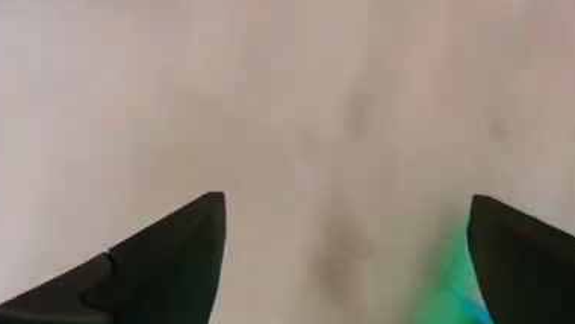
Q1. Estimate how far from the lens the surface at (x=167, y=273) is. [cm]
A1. 7.4 centimeters

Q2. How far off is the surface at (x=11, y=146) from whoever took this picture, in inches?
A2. 9.7 inches

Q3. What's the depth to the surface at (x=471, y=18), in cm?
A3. 28.5 centimeters

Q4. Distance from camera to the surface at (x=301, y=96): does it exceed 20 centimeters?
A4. Yep

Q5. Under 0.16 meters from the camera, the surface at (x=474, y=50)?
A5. Nope

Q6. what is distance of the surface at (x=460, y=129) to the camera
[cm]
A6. 28.7 centimeters

